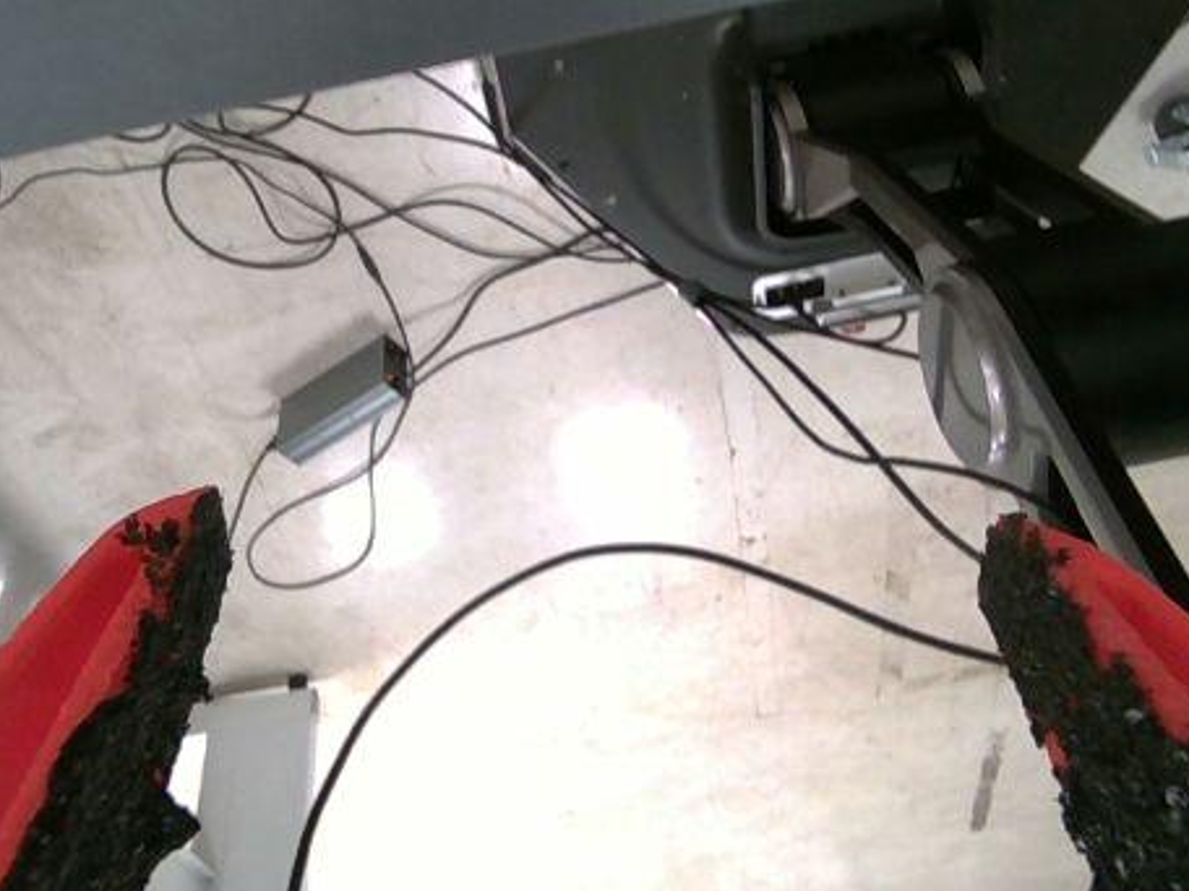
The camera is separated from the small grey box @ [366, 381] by 151.2 cm.
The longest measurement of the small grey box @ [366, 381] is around 23.6 cm.
